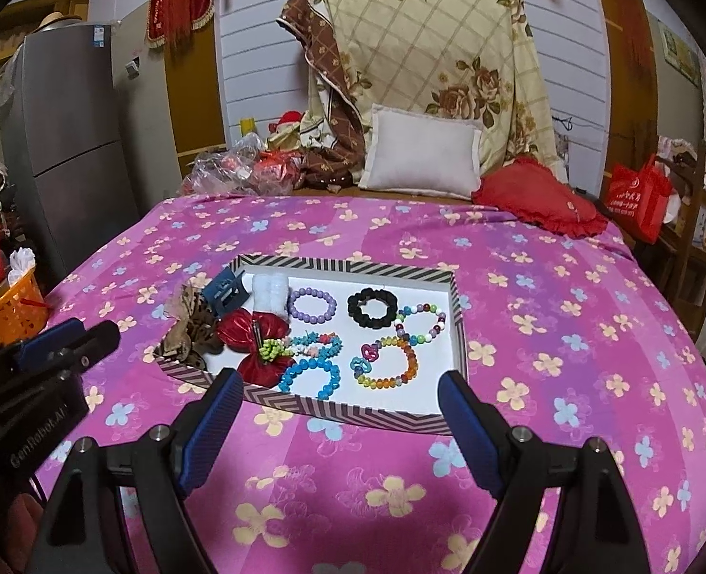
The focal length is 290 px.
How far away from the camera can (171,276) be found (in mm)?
477

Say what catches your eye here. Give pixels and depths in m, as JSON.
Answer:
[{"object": "pink flowered bed cover", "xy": [566, 350], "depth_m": 0.303}]

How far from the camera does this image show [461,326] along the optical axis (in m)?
0.305

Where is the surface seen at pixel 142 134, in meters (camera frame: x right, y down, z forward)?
(-1.233, -0.923, 1.224)

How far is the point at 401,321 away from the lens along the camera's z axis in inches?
14.17

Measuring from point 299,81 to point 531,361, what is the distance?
126.2cm

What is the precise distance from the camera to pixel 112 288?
445 millimetres

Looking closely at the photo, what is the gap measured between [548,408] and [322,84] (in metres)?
1.085

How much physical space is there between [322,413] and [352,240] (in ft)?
1.141

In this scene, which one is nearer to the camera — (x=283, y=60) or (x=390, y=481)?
(x=390, y=481)

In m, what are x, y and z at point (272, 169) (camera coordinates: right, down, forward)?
(-0.274, -0.408, 0.928)

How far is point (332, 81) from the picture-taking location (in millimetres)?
819

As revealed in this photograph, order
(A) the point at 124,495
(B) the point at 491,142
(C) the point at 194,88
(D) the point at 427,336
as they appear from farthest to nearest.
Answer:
1. (C) the point at 194,88
2. (B) the point at 491,142
3. (D) the point at 427,336
4. (A) the point at 124,495

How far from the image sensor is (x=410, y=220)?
0.619 meters

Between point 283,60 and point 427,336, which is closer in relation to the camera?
point 427,336

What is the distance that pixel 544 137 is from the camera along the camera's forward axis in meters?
0.780

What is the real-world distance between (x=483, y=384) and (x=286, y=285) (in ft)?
0.885

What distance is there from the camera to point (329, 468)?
0.696 feet
